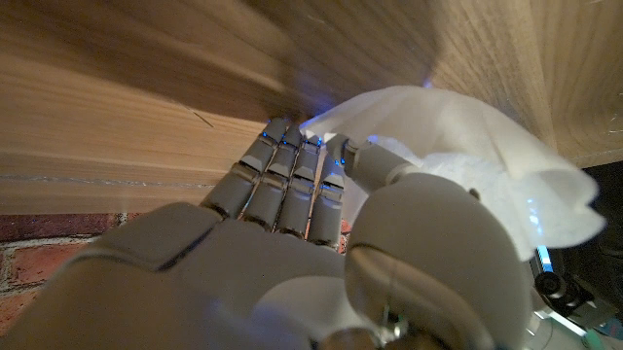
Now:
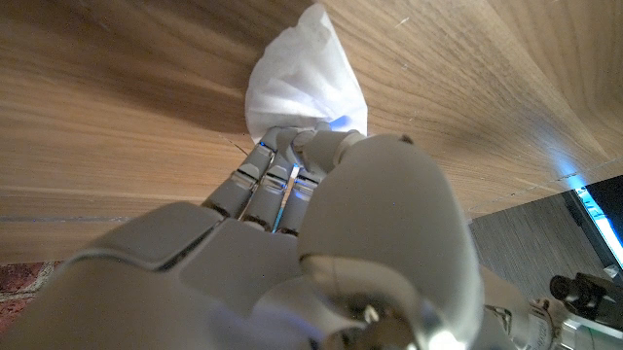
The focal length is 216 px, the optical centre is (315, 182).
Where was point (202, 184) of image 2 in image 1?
[152, 150]
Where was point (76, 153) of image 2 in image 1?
out of view
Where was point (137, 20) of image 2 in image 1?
out of view
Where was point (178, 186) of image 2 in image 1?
[120, 149]
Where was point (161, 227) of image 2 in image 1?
on the gripper
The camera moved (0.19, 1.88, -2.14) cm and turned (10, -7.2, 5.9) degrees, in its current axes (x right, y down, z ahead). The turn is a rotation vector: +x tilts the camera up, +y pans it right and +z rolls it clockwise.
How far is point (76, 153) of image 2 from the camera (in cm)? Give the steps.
Same point in image 1: out of view, so can't triangulate
Estimated depth: about 14.8 cm
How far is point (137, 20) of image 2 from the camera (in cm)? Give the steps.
Same point in image 1: out of view, so can't triangulate
Estimated depth: about 9.0 cm
